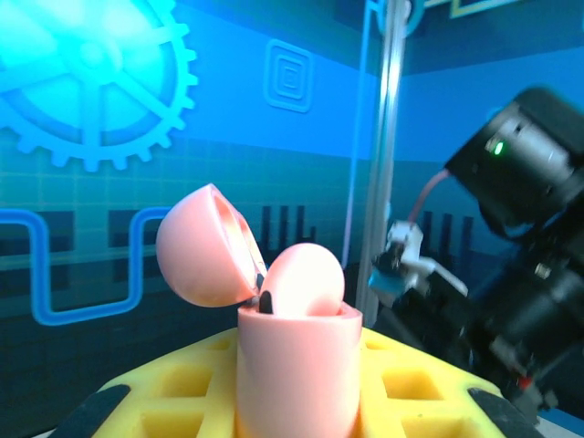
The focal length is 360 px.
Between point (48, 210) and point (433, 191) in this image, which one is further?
point (433, 191)

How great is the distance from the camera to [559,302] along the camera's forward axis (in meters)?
0.184

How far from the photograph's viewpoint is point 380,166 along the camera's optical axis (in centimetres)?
82.9

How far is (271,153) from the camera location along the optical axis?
65.5cm

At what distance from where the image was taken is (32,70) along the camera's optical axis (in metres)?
0.411

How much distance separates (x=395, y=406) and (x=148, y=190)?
1.700 feet

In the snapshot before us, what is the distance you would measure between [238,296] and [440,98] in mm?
786

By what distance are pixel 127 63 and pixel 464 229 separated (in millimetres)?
659

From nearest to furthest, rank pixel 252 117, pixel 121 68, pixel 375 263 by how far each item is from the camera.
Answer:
pixel 375 263 < pixel 121 68 < pixel 252 117

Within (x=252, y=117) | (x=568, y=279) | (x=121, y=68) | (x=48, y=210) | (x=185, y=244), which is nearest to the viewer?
(x=185, y=244)

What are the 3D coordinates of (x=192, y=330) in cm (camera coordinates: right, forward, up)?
(-16.6, 59.3, -18.8)

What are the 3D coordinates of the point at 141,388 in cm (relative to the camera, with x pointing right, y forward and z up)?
(-2.6, 6.2, -3.0)

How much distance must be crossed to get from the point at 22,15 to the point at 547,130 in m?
0.525

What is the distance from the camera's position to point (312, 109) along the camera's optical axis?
0.705 meters

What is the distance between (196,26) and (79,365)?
0.517 m

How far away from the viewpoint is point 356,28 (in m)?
0.753

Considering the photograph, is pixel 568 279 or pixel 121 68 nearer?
pixel 568 279

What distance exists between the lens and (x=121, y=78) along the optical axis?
1.557 ft

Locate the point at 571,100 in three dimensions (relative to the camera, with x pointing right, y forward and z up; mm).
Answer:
(461, 579, 194)

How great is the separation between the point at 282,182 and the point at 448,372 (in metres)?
0.623

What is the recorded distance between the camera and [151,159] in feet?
1.688

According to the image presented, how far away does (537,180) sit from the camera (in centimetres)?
19.8
